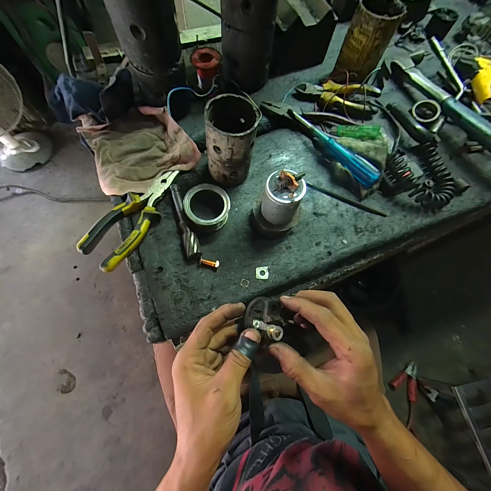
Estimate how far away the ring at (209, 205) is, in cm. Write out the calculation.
Edges: (206, 183), (206, 232)
Real size across the line of sight ~ 7.3 cm
Size in the image = 232 - 183 = 49 px
Focal length ~ 220 px
Distance from the camera = focal length * real size / size in the image = 220 * 7.3 / 49 = 32.8 cm
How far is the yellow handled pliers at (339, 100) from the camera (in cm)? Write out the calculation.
Edges: (295, 87), (377, 112)
Real size across the line of sight ~ 16.0 cm
Size in the image = sqrt((377 - 295)**2 + (112 - 87)**2) = 86 px
Distance from the camera = focal length * real size / size in the image = 220 * 16.0 / 86 = 40.9 cm
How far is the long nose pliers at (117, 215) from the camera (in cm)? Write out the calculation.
Edges: (87, 254), (171, 171)
Real size across the line of sight ~ 16.5 cm
Size in the image = sqrt((171 - 87)**2 + (254 - 171)**2) = 118 px
Distance from the camera = focal length * real size / size in the image = 220 * 16.5 / 118 = 30.8 cm
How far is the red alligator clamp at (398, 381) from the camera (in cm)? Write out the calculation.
Edges: (411, 361), (411, 402)
Real size across the line of sight ~ 18.6 cm
Size in the image = 402 - 361 = 41 px
Distance from the camera = focal length * real size / size in the image = 220 * 18.6 / 41 = 99.8 cm
